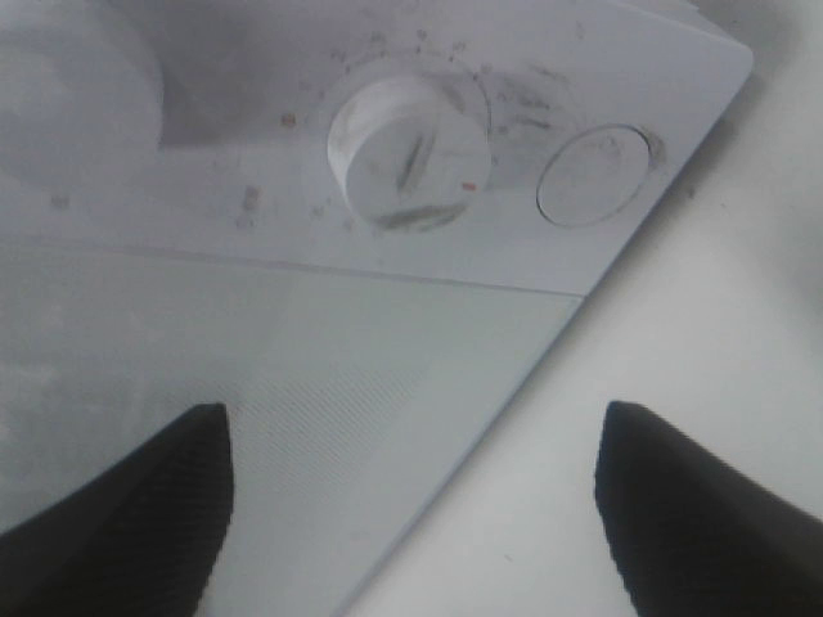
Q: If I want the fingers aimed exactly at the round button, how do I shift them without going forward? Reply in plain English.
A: 5.3 cm right and 3.5 cm up to line up with the round button.
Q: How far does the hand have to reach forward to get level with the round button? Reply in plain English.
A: 8.2 cm or so.
